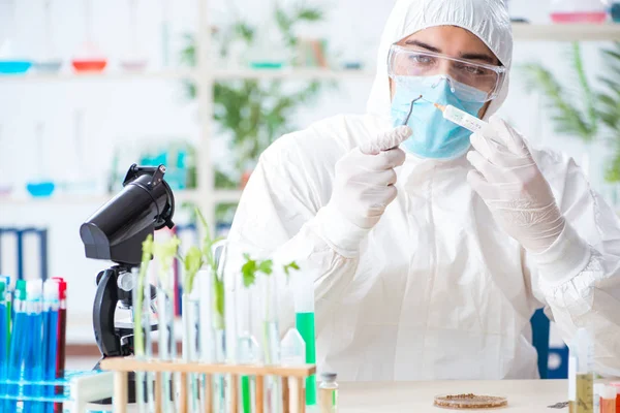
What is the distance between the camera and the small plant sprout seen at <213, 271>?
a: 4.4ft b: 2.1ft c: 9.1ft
a
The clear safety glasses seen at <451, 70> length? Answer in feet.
0.5ft
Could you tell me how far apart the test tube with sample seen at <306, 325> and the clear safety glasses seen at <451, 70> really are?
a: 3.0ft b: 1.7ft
b
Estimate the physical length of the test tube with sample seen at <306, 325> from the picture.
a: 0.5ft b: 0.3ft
a
